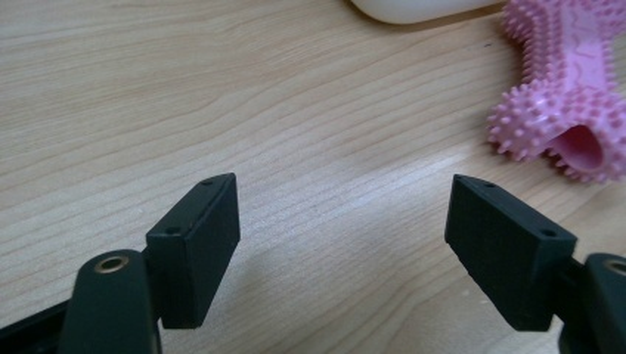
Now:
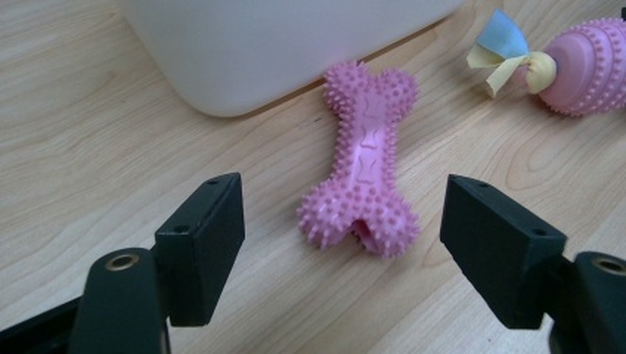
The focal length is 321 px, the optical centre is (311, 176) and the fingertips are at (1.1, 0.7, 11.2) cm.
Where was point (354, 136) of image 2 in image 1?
[562, 43]
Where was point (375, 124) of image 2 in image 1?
[589, 36]
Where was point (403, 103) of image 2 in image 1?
[615, 25]
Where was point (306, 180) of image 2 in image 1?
[481, 97]
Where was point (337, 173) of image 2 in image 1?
[545, 76]
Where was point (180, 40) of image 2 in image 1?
out of view
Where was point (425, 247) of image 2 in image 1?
out of view
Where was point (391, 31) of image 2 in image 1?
out of view
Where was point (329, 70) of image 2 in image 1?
out of view
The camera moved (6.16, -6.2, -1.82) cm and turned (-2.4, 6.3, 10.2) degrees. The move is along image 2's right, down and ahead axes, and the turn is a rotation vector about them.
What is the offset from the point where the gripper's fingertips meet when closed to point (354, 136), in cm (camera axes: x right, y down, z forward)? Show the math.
In image 1: (562, 43)
Lens distortion: small
Without the rotation = (562, 43) rotated by (2.4, -6.3, -10.2) degrees = (488, 0)
Disparity in y = 0 - 136 = -136 px
Pixels from centre = 0 - 176 = -176 px
Depth = (focal length * move down - pixels from centre * move ahead) / disparity = (321 * (-6.2) - (-176) * (-1.82)) / (-136) = (-1990.2 - 320.32) / (-136) = -2310.52 / (-136) = 17.0 cm
Right of the camera = (x - centre x) * depth / focal length = (354 - 311) * 17.0 / 321 = 2.3 cm
Down from the camera = (y - centre y) * depth / focal length = (136 - 176) * 17.0 / 321 = -2.1 cm
Offset = (right, down, depth) - fingertips = (2.3, -2.1, 17.0) - (1.1, 0.7, 11.2) = (1.2, -2.8, 5.8) cm
Between the fingers? no
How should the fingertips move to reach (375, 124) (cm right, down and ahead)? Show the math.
In image 1: (589, 36)
Lens distortion: small
Without the rotation = (589, 36) rotated by (2.4, -6.3, -10.2) degrees = (510, -10)
Disparity in x = 510 - 375 = 135 px
Pixels from centre = 510 - 311 = 199 px
Depth = (focal length * move right - pixels from centre * move ahead) / disparity = (321 * 6.16 - 199 * (-1.82)) / 135 = (1977.36 - (-362.18)) / 135 = 2339.54 / 135 = 17.3 cm
Right of the camera = (x - centre x) * depth / focal length = (375 - 311) * 17.3 / 321 = 3.4 cm
Down from the camera = (y - centre y) * depth / focal length = (124 - 176) * 17.3 / 321 = -2.8 cm
Offset = (right, down, depth) - fingertips = (3.4, -2.8, 17.3) - (1.1, 0.7, 11.2) = (2.3, -3.5, 6.1) cm
Between the fingers? no
